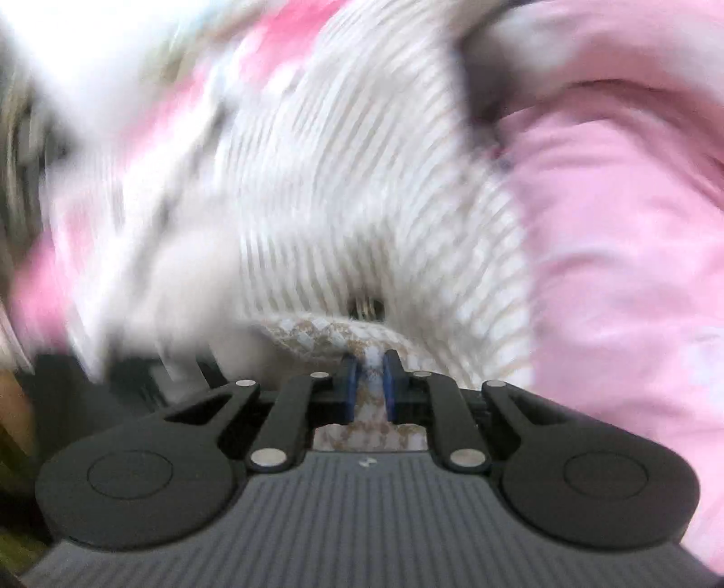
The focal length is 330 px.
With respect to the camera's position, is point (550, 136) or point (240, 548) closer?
point (240, 548)

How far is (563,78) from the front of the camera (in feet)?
0.548

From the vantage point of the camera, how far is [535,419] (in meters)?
0.068

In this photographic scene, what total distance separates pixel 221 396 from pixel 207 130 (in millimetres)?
483

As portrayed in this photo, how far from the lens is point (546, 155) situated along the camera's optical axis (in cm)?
18.6

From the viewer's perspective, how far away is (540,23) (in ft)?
0.496

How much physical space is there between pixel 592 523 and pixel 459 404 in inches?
1.80

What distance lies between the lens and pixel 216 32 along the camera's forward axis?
0.896 metres

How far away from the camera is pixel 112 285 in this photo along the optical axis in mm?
342

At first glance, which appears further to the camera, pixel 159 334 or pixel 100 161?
pixel 100 161

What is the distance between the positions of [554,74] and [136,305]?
0.452 metres

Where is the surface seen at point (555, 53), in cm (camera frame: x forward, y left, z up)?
(15.7, -12.9, 15.5)

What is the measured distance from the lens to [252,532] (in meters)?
0.039

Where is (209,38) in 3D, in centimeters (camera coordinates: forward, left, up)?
(88.6, 54.9, 89.4)

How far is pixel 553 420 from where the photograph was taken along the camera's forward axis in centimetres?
6.4

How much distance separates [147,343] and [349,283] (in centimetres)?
22.6

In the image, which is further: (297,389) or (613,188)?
(613,188)
